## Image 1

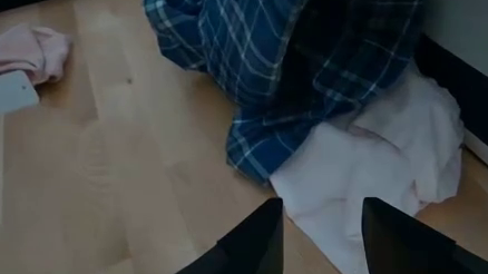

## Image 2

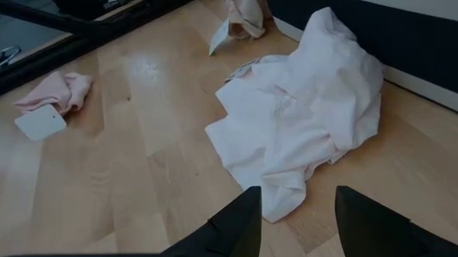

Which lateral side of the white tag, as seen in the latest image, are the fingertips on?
Right
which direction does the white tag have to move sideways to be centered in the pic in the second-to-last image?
Right
